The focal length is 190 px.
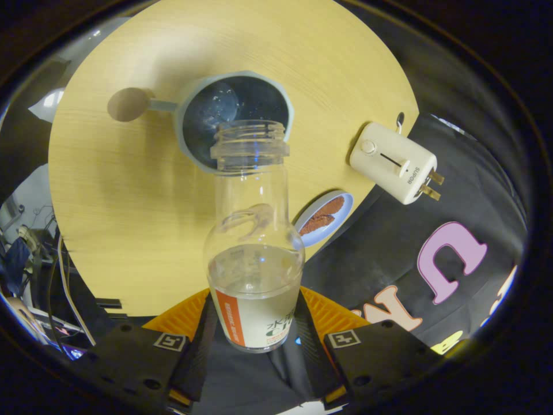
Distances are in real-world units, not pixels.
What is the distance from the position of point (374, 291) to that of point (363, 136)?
67.3cm

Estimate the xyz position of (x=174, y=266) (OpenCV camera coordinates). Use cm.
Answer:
(-22.0, 14.6, 34.8)

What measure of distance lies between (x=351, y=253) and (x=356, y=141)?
575 millimetres

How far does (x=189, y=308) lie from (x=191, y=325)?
21 millimetres

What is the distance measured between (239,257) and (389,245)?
75.0 cm

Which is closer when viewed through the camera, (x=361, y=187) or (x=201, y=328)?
(x=201, y=328)

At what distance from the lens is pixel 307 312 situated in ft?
0.333

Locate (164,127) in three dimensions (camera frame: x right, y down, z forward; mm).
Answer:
(-124, -107, 169)

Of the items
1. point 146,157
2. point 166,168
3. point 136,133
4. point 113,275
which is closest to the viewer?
point 136,133

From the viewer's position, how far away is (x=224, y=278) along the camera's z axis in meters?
0.093

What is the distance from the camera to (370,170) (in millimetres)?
341

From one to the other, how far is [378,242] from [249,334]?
736 mm

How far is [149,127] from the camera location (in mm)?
158

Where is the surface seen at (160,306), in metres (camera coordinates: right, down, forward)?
(-0.384, 0.386, 0.461)

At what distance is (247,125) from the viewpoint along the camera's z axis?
0.274 feet

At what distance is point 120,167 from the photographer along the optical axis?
0.166m

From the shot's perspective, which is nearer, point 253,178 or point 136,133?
point 253,178

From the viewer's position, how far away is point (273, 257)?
9.6 centimetres

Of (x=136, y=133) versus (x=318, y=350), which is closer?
(x=318, y=350)

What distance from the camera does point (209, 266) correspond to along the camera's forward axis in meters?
0.098

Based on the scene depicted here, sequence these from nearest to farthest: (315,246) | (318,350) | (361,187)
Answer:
(318,350) → (361,187) → (315,246)

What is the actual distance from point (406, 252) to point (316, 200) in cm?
49.6

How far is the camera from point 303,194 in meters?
0.403
